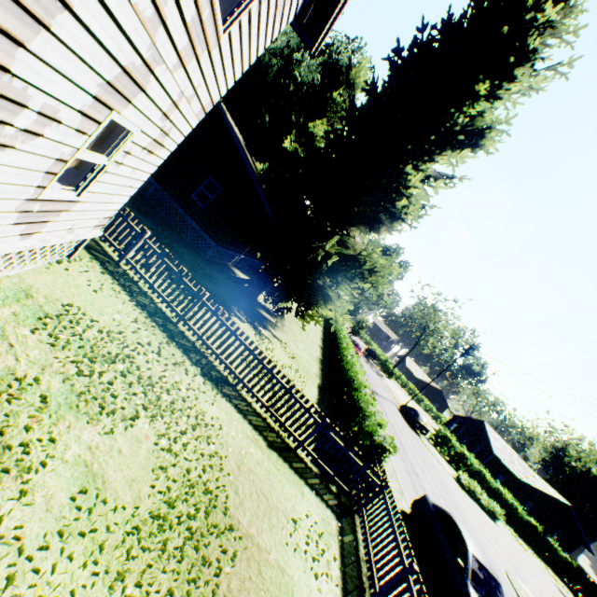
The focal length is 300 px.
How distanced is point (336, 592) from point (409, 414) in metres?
30.5

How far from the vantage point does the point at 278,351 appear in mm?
14742

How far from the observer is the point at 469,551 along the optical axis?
8.73 metres

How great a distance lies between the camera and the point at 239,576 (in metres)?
4.41

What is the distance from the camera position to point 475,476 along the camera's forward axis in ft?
112

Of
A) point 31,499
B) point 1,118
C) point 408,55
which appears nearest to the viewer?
point 1,118

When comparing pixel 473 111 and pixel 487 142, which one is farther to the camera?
pixel 487 142

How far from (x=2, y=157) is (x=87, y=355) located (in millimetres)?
3336

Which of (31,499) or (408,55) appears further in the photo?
(408,55)

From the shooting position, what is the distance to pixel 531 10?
14.6m

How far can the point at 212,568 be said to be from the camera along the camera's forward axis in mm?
4180

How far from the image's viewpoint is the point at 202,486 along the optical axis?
5055 millimetres

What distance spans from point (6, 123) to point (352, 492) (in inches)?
434

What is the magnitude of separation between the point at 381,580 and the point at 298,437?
3482mm

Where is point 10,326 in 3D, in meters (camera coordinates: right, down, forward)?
(-4.42, 0.44, 4.59)

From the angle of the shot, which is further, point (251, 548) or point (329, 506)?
point (329, 506)

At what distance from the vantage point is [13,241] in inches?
175

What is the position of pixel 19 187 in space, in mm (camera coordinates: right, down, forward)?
(-3396, -1344, 3629)

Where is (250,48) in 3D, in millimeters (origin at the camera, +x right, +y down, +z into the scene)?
(-946, -4933, 5879)

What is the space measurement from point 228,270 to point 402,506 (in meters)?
15.6

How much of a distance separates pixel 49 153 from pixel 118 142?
4.93ft

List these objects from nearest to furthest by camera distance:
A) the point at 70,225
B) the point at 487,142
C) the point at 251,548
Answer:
the point at 251,548, the point at 70,225, the point at 487,142

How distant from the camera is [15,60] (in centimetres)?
240
